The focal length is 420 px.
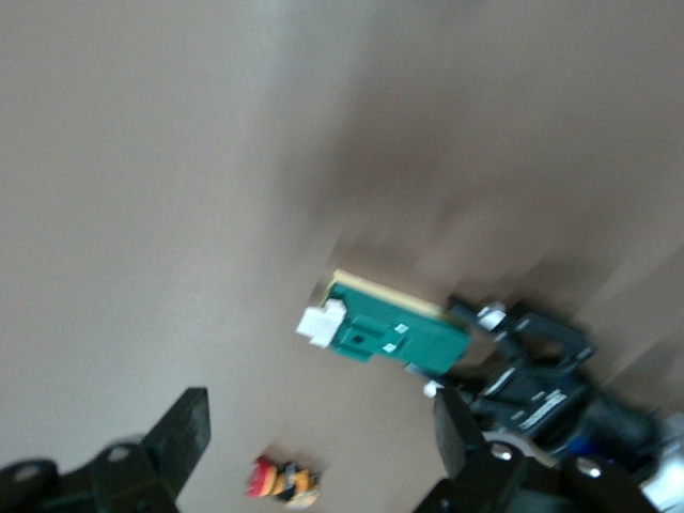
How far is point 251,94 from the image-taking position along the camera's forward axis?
0.258m

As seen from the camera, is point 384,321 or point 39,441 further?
point 39,441

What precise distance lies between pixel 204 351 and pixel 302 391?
0.329 feet

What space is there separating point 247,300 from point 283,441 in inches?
7.40

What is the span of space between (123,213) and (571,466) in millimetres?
309

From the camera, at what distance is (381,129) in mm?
268

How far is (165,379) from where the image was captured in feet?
1.287

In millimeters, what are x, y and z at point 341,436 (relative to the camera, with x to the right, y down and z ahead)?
(-4, 187, 432)

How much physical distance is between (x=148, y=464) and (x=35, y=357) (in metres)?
0.357

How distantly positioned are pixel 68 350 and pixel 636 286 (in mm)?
492

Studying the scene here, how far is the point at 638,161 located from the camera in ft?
0.903

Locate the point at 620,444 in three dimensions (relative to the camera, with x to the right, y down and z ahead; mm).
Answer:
(203, 137, 301)

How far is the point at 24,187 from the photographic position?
29.4cm

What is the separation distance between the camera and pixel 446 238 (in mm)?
308

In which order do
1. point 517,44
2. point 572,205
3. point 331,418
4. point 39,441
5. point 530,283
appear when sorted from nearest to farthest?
point 517,44
point 572,205
point 530,283
point 331,418
point 39,441

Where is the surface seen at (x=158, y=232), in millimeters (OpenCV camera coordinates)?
(-140, -19, 310)

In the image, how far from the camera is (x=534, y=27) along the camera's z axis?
23.6cm

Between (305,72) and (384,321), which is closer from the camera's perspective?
(305,72)

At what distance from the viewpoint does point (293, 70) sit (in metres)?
0.251

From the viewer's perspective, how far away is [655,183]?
283 millimetres

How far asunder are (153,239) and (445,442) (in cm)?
26.1

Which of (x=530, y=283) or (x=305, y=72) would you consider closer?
(x=305, y=72)

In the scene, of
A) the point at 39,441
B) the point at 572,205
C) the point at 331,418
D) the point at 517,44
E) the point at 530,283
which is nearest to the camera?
the point at 517,44
